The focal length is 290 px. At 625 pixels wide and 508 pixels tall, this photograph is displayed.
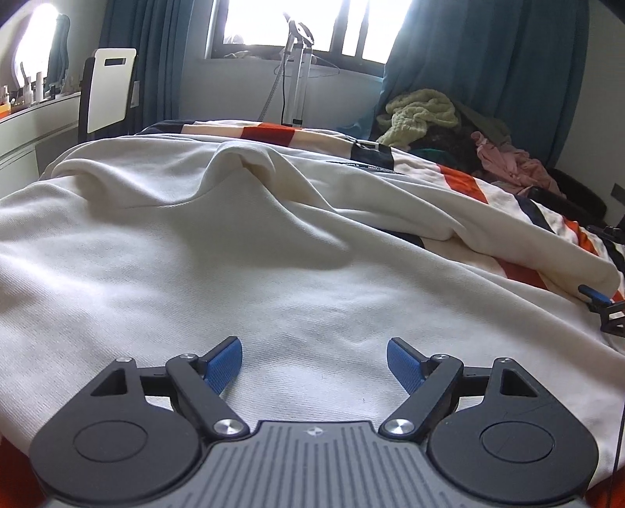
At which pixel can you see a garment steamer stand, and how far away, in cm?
(297,78), 133.1 cm

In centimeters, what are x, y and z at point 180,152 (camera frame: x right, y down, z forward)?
(-16.9, -15.0, 31.1)

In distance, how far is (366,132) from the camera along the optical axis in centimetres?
142.2

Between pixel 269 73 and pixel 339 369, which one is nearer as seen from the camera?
pixel 339 369

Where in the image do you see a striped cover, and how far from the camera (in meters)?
(461, 182), 0.572 meters

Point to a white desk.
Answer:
(35, 125)

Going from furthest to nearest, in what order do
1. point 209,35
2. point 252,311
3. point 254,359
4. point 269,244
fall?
1. point 209,35
2. point 269,244
3. point 252,311
4. point 254,359

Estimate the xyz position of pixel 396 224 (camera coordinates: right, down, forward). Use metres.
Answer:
(0.097, -0.061, 0.352)

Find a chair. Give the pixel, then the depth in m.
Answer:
(108, 98), 0.836 m

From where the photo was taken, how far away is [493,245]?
364 millimetres

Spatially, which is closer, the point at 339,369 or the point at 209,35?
the point at 339,369

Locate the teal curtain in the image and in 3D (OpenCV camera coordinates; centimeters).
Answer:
(488,51), at (105.2, -137.0, 117.6)

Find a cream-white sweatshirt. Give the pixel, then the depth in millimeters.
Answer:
(242, 250), 241 millimeters

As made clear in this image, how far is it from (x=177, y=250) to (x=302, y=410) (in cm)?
16.0

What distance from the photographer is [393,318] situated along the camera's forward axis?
0.219 meters

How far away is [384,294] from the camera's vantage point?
0.782 feet

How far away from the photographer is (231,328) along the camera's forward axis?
185 mm

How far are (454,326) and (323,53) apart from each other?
6.020ft

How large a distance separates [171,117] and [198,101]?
0.184 meters

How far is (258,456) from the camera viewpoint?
0.052 meters

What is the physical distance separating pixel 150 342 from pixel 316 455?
0.142 metres

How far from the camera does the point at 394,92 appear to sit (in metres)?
1.372

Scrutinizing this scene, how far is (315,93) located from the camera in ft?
4.803
